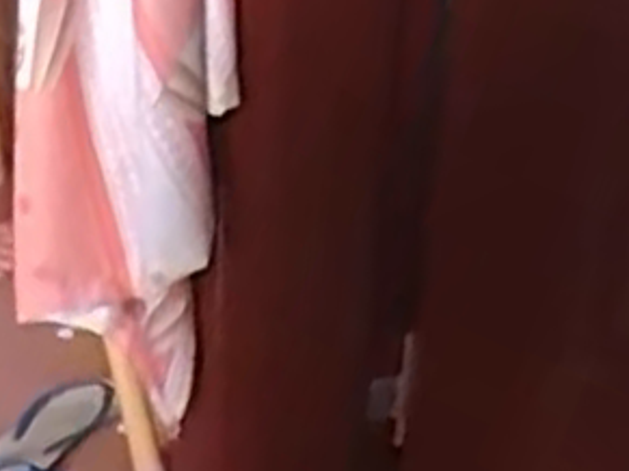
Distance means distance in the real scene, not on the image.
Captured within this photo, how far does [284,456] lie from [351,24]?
61.1 cm

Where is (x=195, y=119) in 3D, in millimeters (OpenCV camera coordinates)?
(-110, -107, 1314)

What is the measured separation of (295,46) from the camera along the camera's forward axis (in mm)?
1538

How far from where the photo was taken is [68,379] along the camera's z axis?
1.891 m

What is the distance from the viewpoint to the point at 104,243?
139.6cm

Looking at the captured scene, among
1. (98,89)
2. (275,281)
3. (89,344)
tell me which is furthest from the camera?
(89,344)

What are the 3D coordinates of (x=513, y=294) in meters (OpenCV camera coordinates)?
(0.249, 0.075, 1.815)

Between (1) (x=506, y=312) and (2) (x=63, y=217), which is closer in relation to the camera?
(2) (x=63, y=217)

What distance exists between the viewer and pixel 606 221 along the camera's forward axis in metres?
1.682

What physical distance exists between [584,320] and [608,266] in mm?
79

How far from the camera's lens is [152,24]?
1251mm

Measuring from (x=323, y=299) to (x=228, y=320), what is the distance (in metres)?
0.128

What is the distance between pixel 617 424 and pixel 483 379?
0.193 metres

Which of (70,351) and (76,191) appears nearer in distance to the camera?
(76,191)

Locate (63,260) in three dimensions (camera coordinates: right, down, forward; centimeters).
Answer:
(-24.8, 2.5, 140.2)

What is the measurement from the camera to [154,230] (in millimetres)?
1365

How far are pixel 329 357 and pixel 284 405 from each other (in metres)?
0.095

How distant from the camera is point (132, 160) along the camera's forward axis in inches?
52.45

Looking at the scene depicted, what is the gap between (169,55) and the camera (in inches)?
50.17

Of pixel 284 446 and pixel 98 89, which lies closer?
pixel 98 89

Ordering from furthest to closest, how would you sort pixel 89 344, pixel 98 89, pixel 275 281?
pixel 89 344
pixel 275 281
pixel 98 89

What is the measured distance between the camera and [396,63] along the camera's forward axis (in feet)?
5.129

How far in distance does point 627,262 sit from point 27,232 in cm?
69.2
